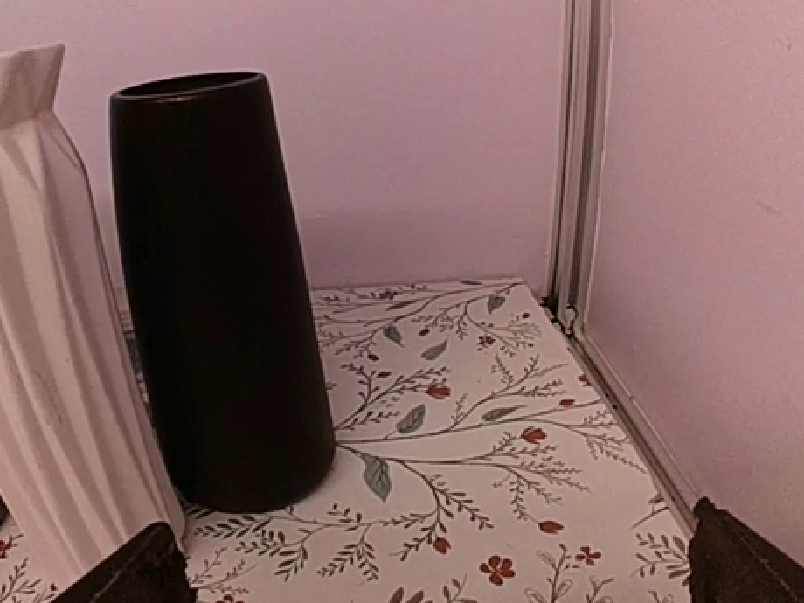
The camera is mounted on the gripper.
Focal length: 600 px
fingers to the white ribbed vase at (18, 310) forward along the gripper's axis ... 8 cm.
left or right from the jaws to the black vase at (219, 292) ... Left.
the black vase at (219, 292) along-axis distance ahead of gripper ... 15 cm.
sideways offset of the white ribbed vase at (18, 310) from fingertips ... 14 cm left.
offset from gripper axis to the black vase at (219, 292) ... 9 cm left; 3 cm down.
